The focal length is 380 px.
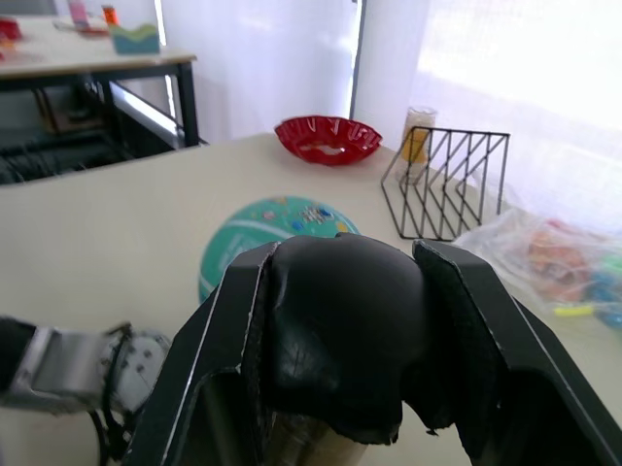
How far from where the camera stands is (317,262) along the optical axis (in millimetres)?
73

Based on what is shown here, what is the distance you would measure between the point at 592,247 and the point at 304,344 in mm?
655

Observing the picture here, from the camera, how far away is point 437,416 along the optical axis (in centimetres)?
6.7

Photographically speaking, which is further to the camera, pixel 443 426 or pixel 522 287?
pixel 522 287

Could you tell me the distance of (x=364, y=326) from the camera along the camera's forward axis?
6.4cm

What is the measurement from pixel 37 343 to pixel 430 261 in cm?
31.6

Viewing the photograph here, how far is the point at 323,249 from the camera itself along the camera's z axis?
7.6 cm

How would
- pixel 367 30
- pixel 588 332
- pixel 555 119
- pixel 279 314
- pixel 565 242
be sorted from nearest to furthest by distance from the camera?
pixel 279 314 < pixel 588 332 < pixel 565 242 < pixel 555 119 < pixel 367 30

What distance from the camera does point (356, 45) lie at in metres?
1.04

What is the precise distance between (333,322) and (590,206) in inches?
32.81

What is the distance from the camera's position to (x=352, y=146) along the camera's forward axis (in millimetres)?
931

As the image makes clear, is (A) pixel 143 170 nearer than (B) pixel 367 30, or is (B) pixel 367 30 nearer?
(A) pixel 143 170

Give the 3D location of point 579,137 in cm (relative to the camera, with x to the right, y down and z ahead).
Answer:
(49.5, -17.7, 69.5)

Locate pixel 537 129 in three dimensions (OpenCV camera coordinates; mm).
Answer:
(449, -206, 748)

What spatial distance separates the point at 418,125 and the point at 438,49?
0.899 ft

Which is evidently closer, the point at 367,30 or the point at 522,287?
the point at 522,287

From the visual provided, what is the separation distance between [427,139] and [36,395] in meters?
0.68

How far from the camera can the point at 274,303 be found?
7.0cm

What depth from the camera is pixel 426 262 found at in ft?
0.27

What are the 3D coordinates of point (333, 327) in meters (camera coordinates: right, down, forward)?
(0.004, 0.016, 0.064)

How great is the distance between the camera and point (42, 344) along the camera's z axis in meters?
0.28

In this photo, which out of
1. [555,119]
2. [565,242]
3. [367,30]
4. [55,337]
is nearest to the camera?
[55,337]

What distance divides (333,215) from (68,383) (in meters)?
0.25
